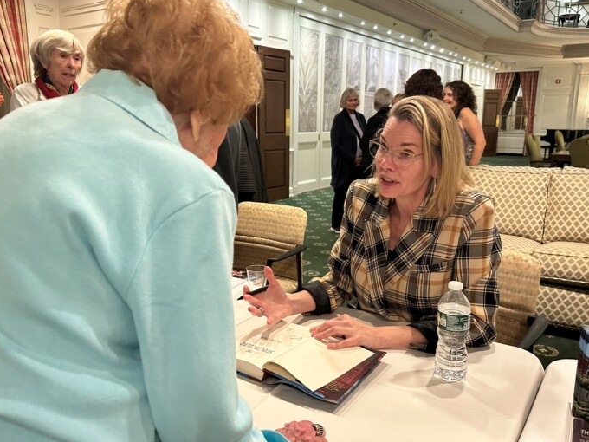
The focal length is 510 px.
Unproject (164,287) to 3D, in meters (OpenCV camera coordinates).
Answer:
(-0.15, 0.07, 0.57)

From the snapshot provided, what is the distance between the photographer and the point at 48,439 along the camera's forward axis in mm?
565

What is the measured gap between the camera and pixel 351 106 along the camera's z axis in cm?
583

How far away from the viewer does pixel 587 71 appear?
638 inches

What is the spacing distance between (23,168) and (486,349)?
49.6 inches

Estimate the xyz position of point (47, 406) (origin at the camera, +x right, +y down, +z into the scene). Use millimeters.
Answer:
(-275, 207, 562)

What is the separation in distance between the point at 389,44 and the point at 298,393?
34.6 ft

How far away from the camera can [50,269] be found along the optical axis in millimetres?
565

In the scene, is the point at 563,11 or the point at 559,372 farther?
the point at 563,11

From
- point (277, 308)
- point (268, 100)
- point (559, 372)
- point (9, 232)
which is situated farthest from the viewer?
point (268, 100)

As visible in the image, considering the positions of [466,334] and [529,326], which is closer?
[466,334]

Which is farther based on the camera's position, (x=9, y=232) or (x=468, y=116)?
(x=468, y=116)

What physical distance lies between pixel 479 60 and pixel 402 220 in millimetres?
15442

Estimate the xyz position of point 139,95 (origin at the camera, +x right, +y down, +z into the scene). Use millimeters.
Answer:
(-203, -164, 668)

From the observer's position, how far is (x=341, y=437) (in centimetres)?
101

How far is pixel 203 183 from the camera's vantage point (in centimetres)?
60

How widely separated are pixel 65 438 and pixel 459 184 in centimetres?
135

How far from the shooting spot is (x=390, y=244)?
1660 millimetres

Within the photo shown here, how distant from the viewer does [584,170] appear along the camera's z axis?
388 cm

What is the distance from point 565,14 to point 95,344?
18332 mm

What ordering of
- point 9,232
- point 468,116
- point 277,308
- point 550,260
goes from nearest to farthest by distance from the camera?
point 9,232 → point 277,308 → point 550,260 → point 468,116

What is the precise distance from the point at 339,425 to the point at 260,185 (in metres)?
2.85

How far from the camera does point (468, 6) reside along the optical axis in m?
10.7
